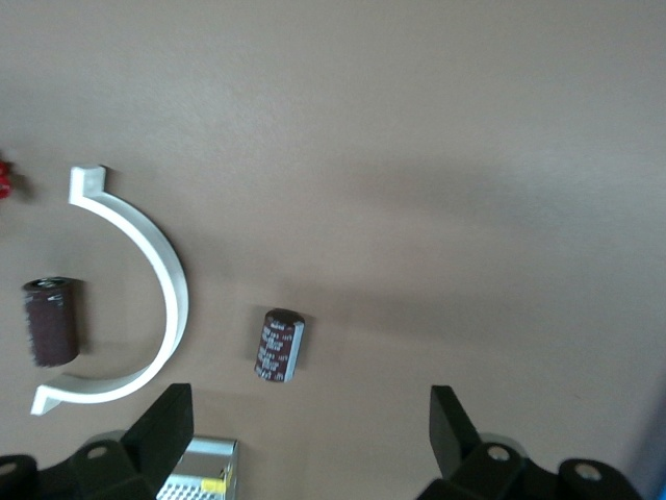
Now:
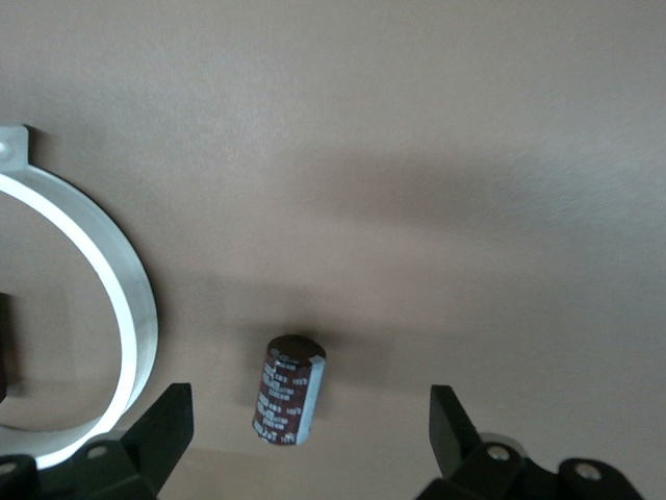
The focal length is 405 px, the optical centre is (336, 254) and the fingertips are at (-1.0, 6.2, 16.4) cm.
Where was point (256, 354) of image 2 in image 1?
[258, 319]
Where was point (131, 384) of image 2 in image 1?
[171, 346]
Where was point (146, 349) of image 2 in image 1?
[180, 319]
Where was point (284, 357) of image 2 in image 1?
[277, 322]
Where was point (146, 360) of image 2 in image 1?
[179, 327]
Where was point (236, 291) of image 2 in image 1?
[248, 275]
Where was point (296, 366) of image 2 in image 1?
[284, 327]
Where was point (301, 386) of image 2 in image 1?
[287, 341]
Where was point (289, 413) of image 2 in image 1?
[280, 359]
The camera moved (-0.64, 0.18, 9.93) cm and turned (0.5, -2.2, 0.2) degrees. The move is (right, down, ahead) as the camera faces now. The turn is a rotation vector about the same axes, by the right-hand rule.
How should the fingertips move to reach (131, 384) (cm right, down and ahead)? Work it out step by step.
Match in image 1: (171, 346)
Lens distortion: small
With the camera's turn undone = (171, 346) rotated by (-0.5, 2.2, -0.2) degrees = (189, 349)
Shift in x = 189 - 131 = 58 px
Pixels from centre = 189 - 336 = -147 px
Depth = (focal length × move right - pixels from centre × move ahead) / shift = (405 × (-0.64) - (-147) × 9.93) / 58 = (-259.2 - (-1459.71)) / 58 = 1200.51 / 58 = 20.7 cm
Right of the camera = (x - centre x) × depth / focal length = (131 - 336) × 20.7 / 405 = -10.5 cm
Down from the camera = (y - centre y) × depth / focal length = (384 - 254) × 20.7 / 405 = 6.6 cm
Offset = (right, down, depth) - fingertips = (-10.5, 6.6, 20.7) - (-1.0, 6.2, 16.4) = (-9.5, 0.4, 4.3) cm
Between the fingers? no
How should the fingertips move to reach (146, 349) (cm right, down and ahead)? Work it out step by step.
Match in image 1: (180, 319)
Lens distortion: small
With the camera's turn undone = (180, 319) rotated by (-0.5, 2.2, -0.2) degrees = (198, 322)
Shift in x = 198 - 146 = 52 px
Pixels from centre = 198 - 336 = -138 px
Depth = (focal length × move right - pixels from centre × move ahead) / shift = (405 × (-0.64) - (-138) × 9.93) / 52 = (-259.2 - (-1370.34)) / 52 = 1111.14 / 52 = 21.4 cm
Right of the camera = (x - centre x) × depth / focal length = (146 - 336) × 21.4 / 405 = -10.0 cm
Down from the camera = (y - centre y) × depth / focal length = (349 - 254) × 21.4 / 405 = 5.0 cm
Offset = (right, down, depth) - fingertips = (-10.0, 5.0, 21.4) - (-1.0, 6.2, 16.4) = (-9.0, -1.2, 5.0) cm
Between the fingers? no
